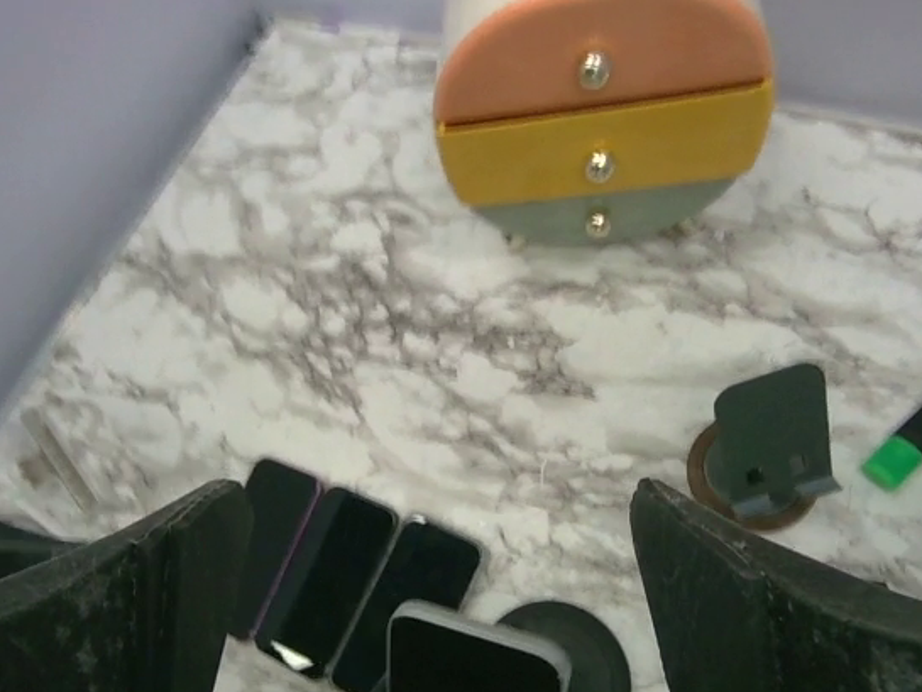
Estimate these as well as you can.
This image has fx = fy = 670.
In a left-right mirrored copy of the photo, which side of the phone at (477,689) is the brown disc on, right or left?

left

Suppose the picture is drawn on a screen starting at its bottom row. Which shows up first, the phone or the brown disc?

the phone

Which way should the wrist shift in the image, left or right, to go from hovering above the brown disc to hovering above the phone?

left

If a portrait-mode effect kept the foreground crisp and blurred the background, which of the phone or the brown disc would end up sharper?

the phone

